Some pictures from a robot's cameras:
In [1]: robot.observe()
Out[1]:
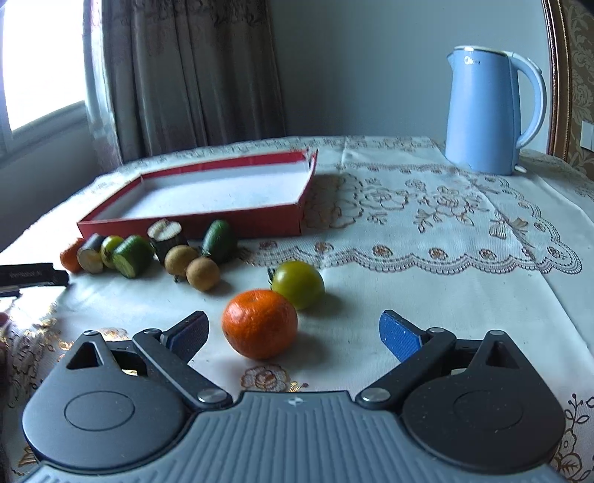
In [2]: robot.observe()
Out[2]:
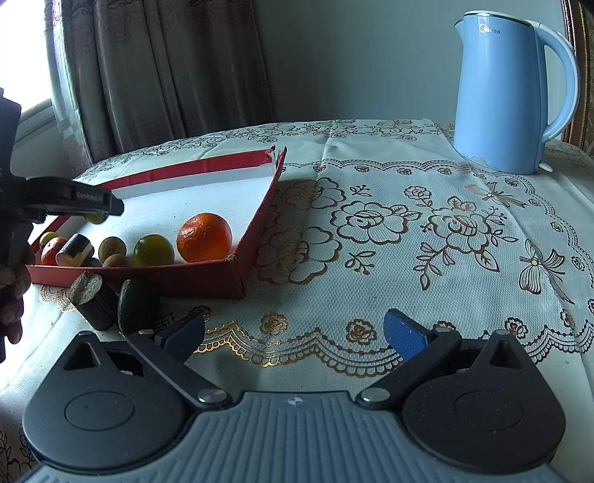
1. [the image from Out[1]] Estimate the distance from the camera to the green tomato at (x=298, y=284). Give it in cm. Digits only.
18
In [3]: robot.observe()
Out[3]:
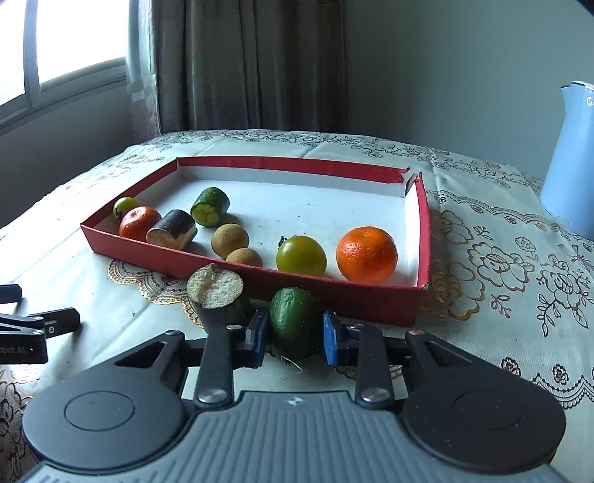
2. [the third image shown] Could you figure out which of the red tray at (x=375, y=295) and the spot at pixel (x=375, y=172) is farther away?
spot at pixel (x=375, y=172)
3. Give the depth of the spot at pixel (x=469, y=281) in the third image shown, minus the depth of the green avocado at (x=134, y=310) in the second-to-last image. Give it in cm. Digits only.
4
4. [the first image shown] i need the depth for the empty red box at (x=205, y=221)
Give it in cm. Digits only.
27
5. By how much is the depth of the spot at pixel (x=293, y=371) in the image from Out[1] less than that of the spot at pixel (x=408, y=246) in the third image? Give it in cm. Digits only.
9
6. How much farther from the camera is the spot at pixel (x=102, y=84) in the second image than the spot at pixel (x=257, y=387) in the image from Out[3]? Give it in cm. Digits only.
46
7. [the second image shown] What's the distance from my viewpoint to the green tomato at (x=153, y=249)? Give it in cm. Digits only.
20
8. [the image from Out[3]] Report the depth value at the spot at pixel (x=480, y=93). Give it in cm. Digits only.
74
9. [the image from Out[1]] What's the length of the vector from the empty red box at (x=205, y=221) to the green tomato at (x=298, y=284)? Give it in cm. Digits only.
14
